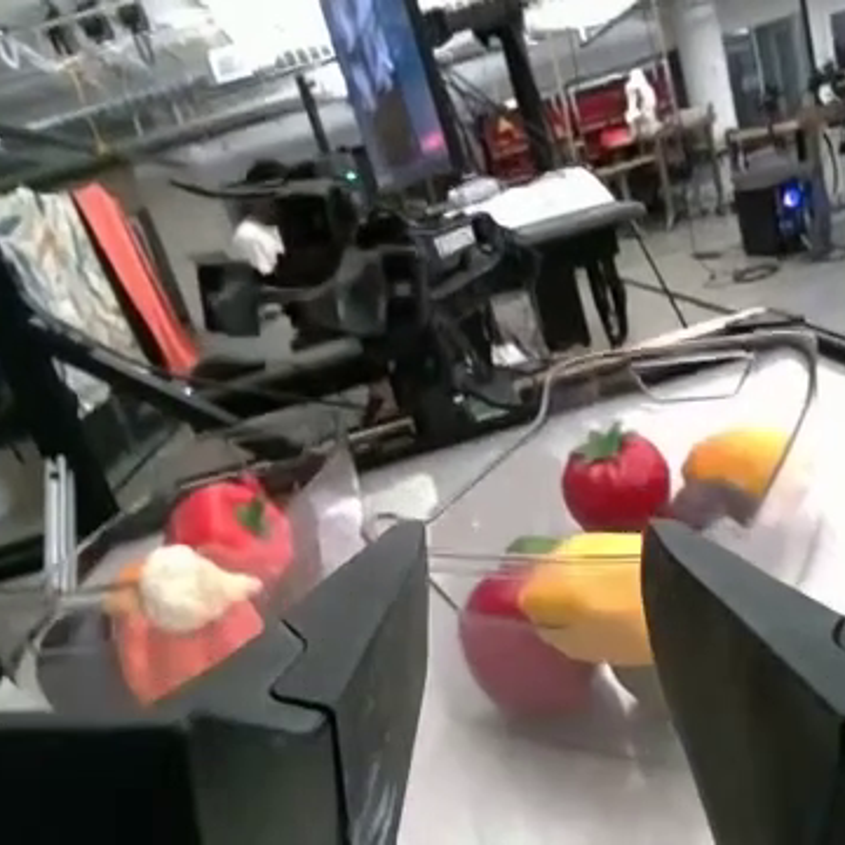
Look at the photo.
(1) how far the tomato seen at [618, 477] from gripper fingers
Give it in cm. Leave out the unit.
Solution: 33.6
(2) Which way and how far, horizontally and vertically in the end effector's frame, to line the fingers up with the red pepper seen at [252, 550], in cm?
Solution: 13.5 to the left / 17.0 down
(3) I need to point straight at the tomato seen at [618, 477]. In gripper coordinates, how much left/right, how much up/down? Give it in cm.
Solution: 7.8 to the right / 12.5 down
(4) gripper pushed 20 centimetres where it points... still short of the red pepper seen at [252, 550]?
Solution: Yes
